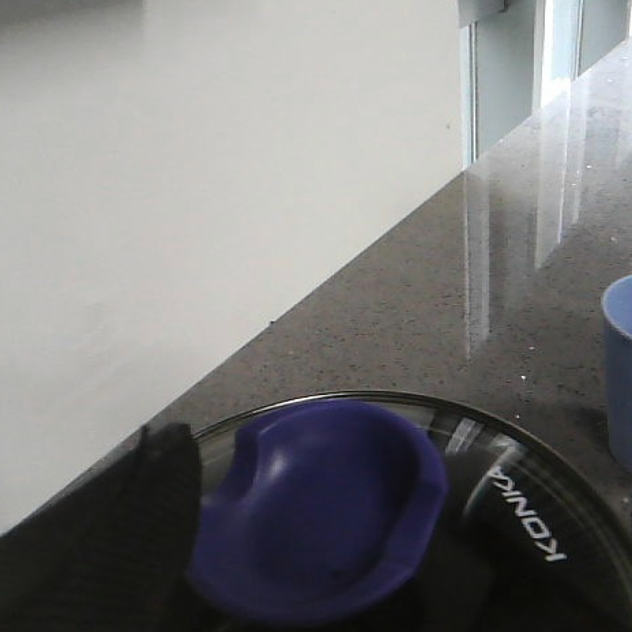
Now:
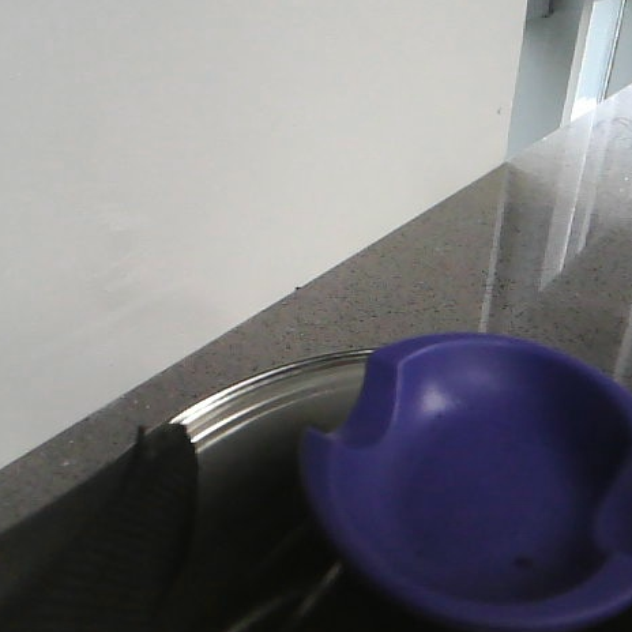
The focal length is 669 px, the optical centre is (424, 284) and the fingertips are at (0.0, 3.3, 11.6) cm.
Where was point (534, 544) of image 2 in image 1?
[346, 559]
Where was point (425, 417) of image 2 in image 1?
[277, 475]
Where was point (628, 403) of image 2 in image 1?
[422, 447]
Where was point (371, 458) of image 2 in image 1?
[236, 511]
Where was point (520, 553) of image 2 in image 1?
[335, 567]
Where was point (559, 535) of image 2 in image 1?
[363, 548]
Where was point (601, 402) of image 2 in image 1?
[405, 448]
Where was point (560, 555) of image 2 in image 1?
[360, 562]
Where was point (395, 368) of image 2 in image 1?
[257, 439]
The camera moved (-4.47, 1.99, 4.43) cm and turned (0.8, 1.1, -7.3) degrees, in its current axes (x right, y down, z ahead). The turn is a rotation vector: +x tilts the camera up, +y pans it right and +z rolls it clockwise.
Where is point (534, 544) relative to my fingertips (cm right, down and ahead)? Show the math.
Match in image 1: (346, 559)
Lens distortion: small
With the camera's turn undone = (346, 559) rotated by (-0.8, -1.1, 7.3) degrees = (297, 558)
Parallax in x = 297 - 534 = -237 px
Pixels from centre = 297 - 424 = -127 px
Depth = (focal length * move right - pixels from centre * move ahead) / parallax = (669 * (-4.47) - (-127) * 4.43) / (-237) = (-2990.43 - (-562.61)) / (-237) = -2427.82 / (-237) = 10.2 cm
Right of the camera = (x - centre x) * depth / focal length = (534 - 424) * 10.2 / 669 = 1.7 cm
Down from the camera = (y - centre y) * depth / focal length = (544 - 284) * 10.2 / 669 = 4.0 cm
Offset = (right, down, depth) - fingertips = (1.7, 4.0, 10.2) - (0.0, 3.3, 11.6) = (1.7, 0.7, -1.4) cm
Between the fingers? yes
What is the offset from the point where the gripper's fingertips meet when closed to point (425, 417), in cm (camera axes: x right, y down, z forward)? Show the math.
Match in image 1: (277, 475)
Lens distortion: small
With the camera's turn undone = (277, 475) rotated by (-0.8, -1.1, 7.3) degrees = (239, 465)
Parallax in x = 239 - 425 = -186 px
Pixels from centre = 239 - 424 = -185 px
Depth = (focal length * move right - pixels from centre * move ahead) / parallax = (669 * (-4.47) - (-185) * 4.43) / (-186) = (-2990.43 - (-819.55)) / (-186) = -2170.88 / (-186) = 11.7 cm
Right of the camera = (x - centre x) * depth / focal length = (425 - 424) * 11.7 / 669 = 0.0 cm
Down from the camera = (y - centre y) * depth / focal length = (417 - 284) * 11.7 / 669 = 2.3 cm
Offset = (right, down, depth) - fingertips = (0.0, 2.3, 11.7) - (0.0, 3.3, 11.6) = (0.0, -1.0, 0.1) cm
Between the fingers? yes
